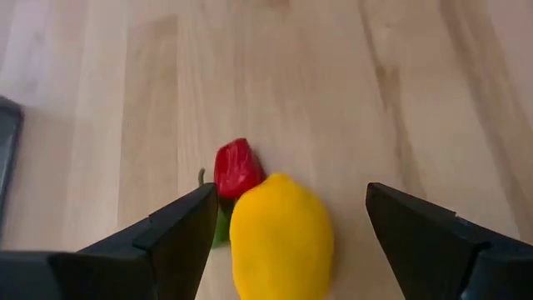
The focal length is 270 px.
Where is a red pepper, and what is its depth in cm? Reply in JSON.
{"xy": [239, 175], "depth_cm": 14.9}
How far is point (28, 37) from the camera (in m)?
0.261
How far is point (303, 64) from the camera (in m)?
0.184
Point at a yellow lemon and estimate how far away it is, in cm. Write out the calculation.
Position in the image: (280, 227)
Opposite edges: (230, 236), (333, 236)
Size in pixels = 333 - 230 = 103 px
Physical size ≈ 4.8 cm
Distance = focal length · physical size / size in pixels = 270 · 4.8 / 103 = 12.6 cm
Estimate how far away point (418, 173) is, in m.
0.149
